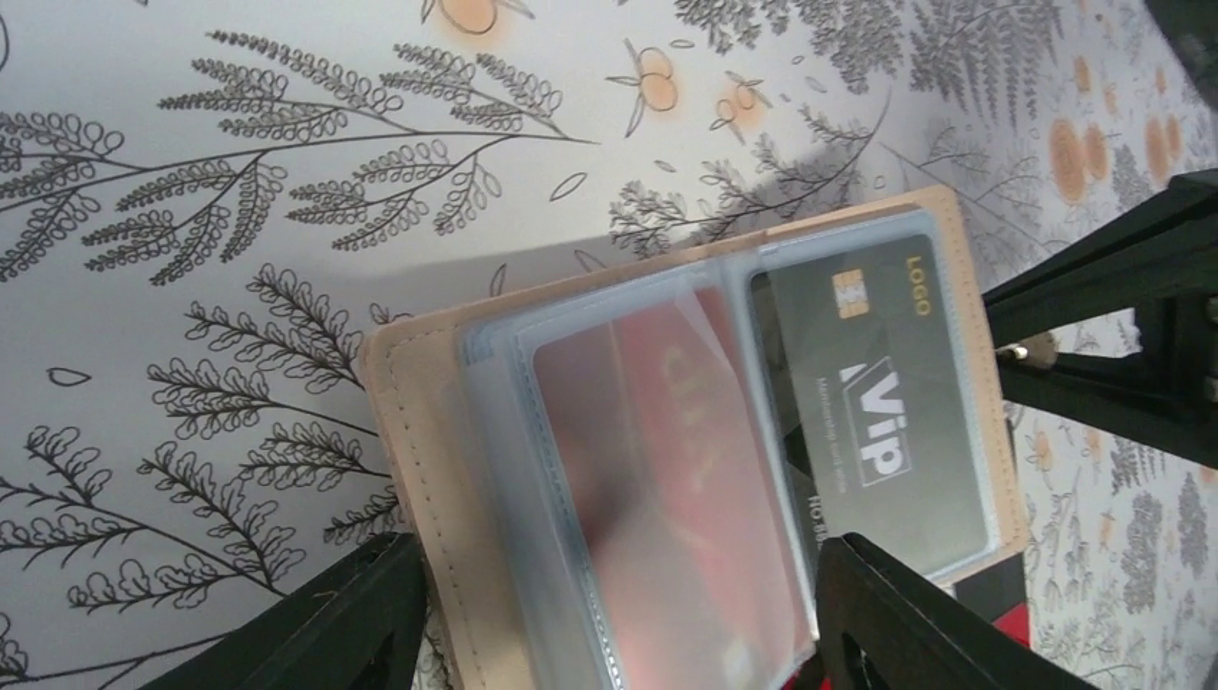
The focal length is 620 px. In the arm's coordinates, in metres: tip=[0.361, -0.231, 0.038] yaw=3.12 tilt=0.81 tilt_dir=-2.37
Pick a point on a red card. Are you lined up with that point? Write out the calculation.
Red card: pixel (662, 460)
Going straight down, the gripper lands at: (585, 555)
Error right in the picture ≈ 0.018 m
Error up in the picture ≈ 0.015 m
Picture right, in the arm's axes = (cos(yaw), sin(yaw)) = (cos(3.12), sin(3.12)) = (-1.000, 0.022)
Picture up, in the arm's axes = (-sin(yaw), cos(yaw)) = (-0.022, -1.000)
Move = error right * picture right + error up * picture up = 0.018 * (-1.000, 0.022) + 0.015 * (-0.022, -1.000) = (-0.018, -0.015) m
Target = tip + move = (0.361, -0.231) + (-0.018, -0.015) = (0.343, -0.246) m
Distance to move = sqrt((-0.018)^2 + (-0.015)^2) = 0.023 m
Lined up (within 0.02 m)? 0.023 >= 0.02, so no
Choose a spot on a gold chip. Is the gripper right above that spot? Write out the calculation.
Gold chip: pixel (851, 293)
Going straight down, the gripper lands at: (585, 555)
Error right in the picture ≈ 0.076 m
Error up in the picture ≈ 0.052 m
Picture right, in the arm's axes = (cos(yaw), sin(yaw)) = (cos(3.12), sin(3.12)) = (-1.000, 0.022)
Picture up, in the arm's axes = (-sin(yaw), cos(yaw)) = (-0.022, -1.000)
Move = error right * picture right + error up * picture up = 0.076 * (-1.000, 0.022) + 0.052 * (-0.022, -1.000) = (-0.077, -0.050) m
Target = tip + move = (0.361, -0.231) + (-0.077, -0.050) = (0.284, -0.281) m
Distance to move = sqrt((-0.077)^2 + (-0.050)^2) = 0.092 m
Lined up (within 0.02 m)? 0.092 >= 0.02, so no
